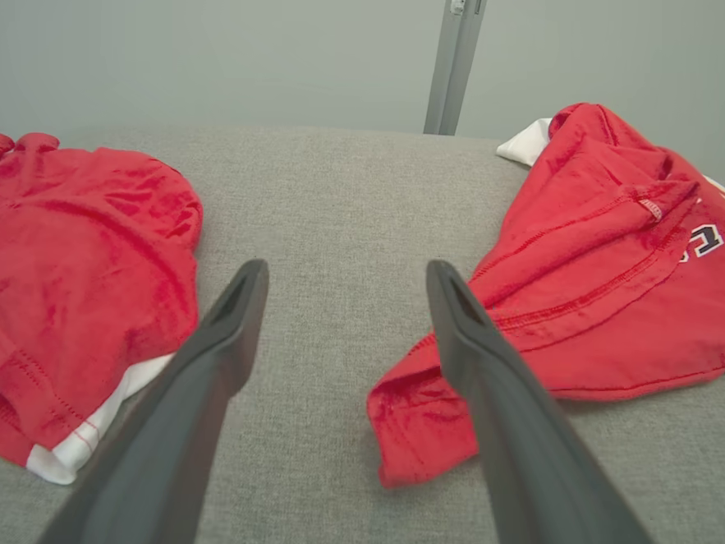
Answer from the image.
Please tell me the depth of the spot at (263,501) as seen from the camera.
17.2 cm
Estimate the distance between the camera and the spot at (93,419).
16.6 cm
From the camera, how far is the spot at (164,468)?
6.1 cm
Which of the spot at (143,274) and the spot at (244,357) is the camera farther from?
the spot at (143,274)
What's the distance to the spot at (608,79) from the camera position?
76.3 cm
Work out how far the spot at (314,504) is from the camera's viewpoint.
17.4 cm
